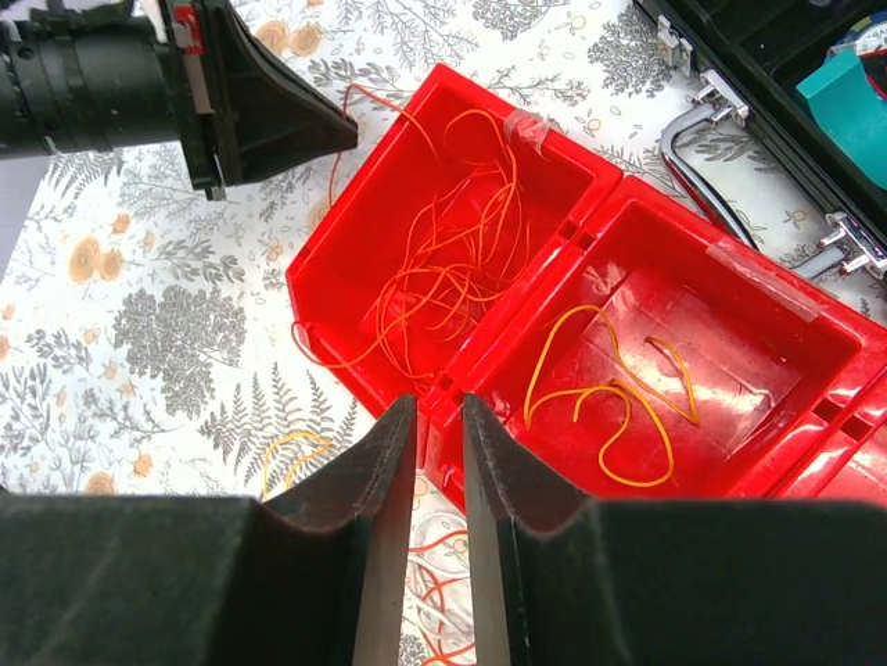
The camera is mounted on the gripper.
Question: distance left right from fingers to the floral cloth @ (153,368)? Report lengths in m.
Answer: Left by 0.239 meters

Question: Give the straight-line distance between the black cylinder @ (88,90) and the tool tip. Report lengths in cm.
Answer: 22.3 centimeters

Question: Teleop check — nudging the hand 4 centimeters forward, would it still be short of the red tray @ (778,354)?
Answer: Yes

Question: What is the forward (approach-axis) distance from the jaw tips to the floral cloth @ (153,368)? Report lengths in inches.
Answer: 7.3 inches

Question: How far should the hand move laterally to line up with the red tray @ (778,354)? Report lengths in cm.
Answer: Right by 16.3 centimeters

